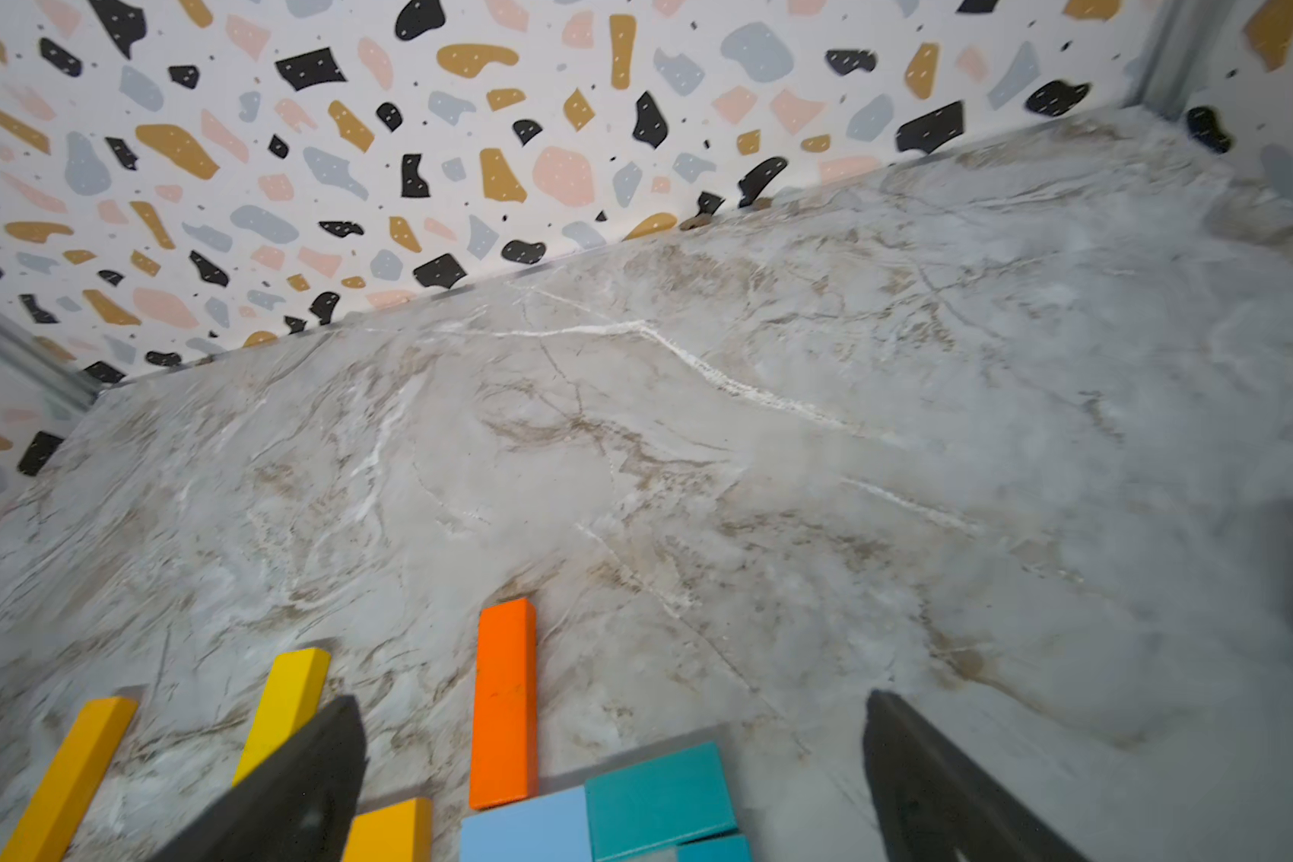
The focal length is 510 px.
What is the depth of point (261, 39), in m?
0.416
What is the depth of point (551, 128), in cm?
45.2
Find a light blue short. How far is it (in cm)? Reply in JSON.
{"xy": [526, 834], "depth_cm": 22.1}
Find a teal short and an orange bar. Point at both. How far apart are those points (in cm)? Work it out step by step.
Teal short: at (659, 799), depth ≈ 21.6 cm
Orange bar: at (503, 704), depth ≈ 25.6 cm
Offset across the image ≈ 7.7 cm
Depth offset = 25.6 - 21.6 = 4.0 cm
Total distance = √(offset across the image² + depth offset²) = √(7.7² + 4.0²) = 8.7 cm
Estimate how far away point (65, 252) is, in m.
0.548
